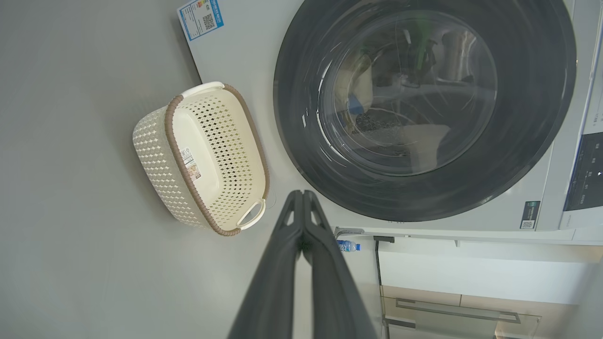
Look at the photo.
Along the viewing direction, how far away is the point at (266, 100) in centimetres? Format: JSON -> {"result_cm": 49.7}
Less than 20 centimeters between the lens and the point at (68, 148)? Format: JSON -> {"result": false}
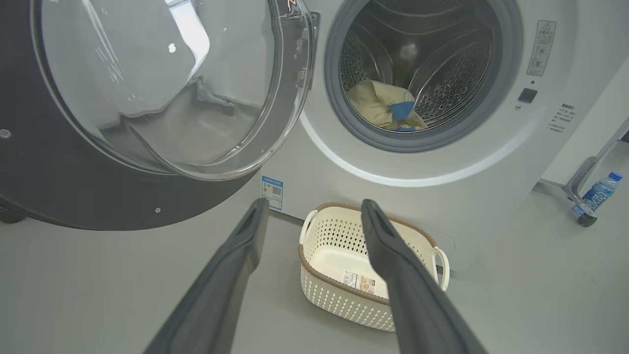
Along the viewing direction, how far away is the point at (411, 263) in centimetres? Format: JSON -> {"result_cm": 6.6}
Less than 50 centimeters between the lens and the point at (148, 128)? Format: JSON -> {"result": true}
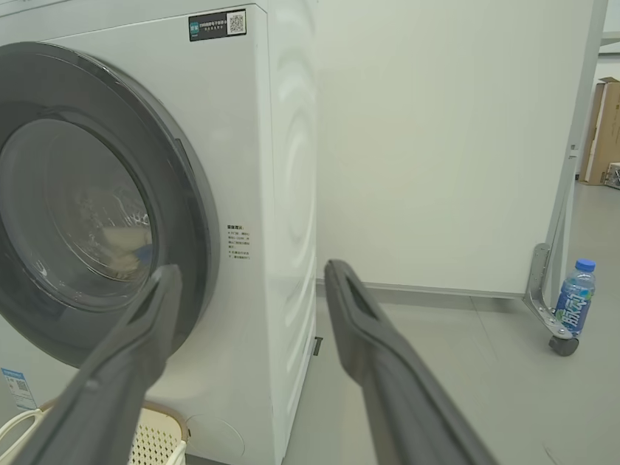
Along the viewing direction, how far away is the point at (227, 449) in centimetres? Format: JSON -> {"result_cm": 59.0}
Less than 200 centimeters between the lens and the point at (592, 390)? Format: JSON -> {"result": true}
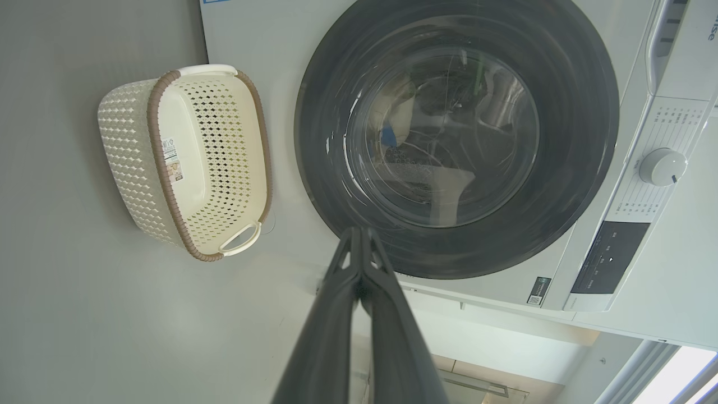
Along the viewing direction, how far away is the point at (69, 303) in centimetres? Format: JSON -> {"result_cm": 36.9}
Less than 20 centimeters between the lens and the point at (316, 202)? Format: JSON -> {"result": false}
